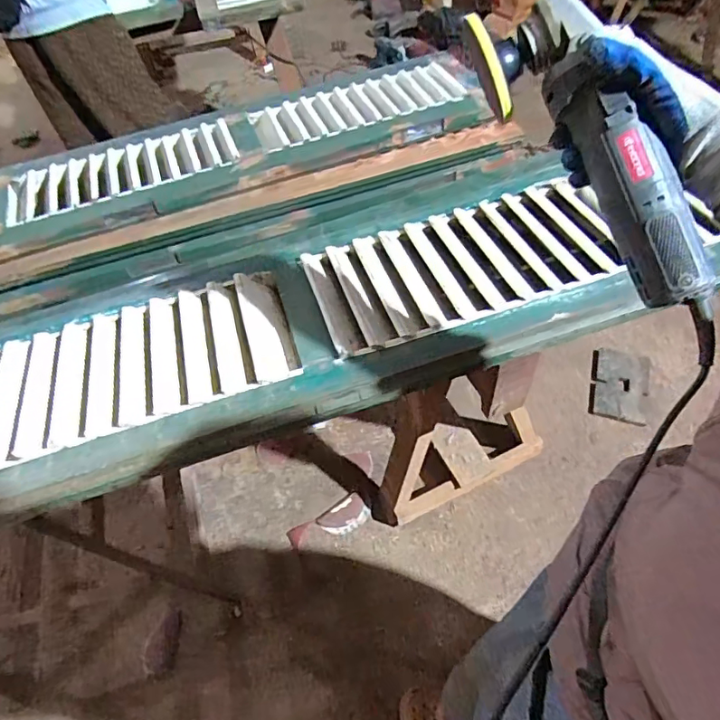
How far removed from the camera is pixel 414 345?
672 mm

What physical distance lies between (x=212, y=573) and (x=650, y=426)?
4.160ft

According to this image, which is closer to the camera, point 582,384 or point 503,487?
point 503,487

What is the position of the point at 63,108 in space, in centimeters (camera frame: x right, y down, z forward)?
(-88.6, -75.3, 158.0)

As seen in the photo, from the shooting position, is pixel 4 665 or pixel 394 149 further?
pixel 4 665

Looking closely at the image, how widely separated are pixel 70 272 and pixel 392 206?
61.8 cm

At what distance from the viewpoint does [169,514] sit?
1.416 m

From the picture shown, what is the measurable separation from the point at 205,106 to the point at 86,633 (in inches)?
91.23

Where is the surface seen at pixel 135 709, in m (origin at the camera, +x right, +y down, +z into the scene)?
(-0.520, 0.809, 1.222)

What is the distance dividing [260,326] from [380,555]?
858 mm

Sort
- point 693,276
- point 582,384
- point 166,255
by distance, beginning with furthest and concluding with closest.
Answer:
1. point 582,384
2. point 166,255
3. point 693,276

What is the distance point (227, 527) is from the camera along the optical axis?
56.23 inches

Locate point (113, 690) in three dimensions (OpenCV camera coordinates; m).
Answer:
(-0.582, 0.781, 1.249)

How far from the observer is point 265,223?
107.9 centimetres

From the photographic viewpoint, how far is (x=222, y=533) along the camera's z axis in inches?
56.00

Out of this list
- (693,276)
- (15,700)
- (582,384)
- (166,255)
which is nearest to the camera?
(693,276)

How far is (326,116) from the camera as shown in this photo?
1253 mm

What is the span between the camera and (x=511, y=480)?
144.5 centimetres

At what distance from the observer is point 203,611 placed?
132.9cm

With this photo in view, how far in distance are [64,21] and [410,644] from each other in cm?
188.6

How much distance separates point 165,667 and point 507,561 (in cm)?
86.7

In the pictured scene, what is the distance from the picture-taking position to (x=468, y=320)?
27.15 inches

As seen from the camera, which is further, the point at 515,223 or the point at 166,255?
the point at 166,255
